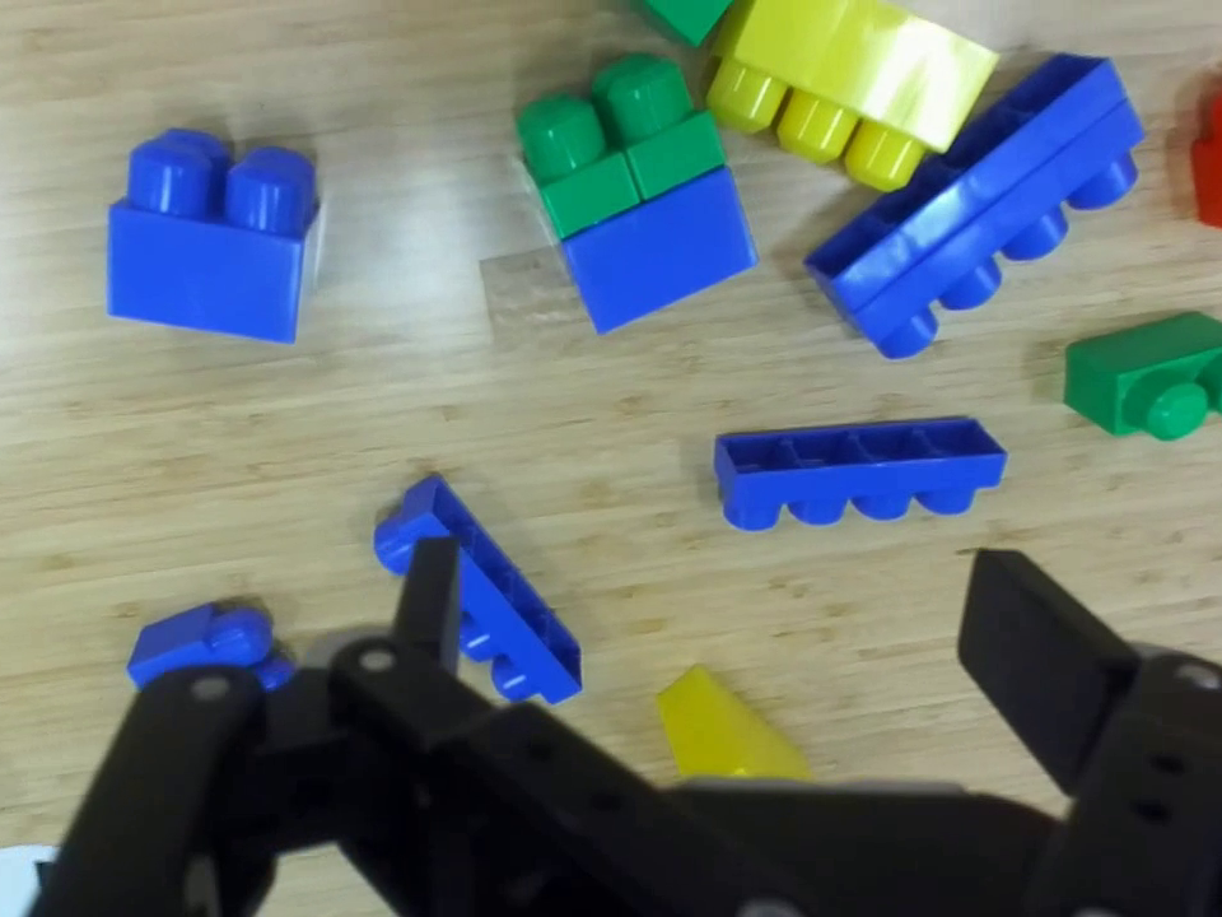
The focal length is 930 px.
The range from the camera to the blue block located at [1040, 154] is 0.364 meters.
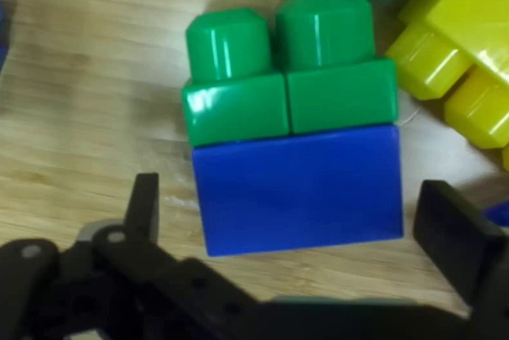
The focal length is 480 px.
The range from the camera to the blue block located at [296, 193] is 0.156 meters.
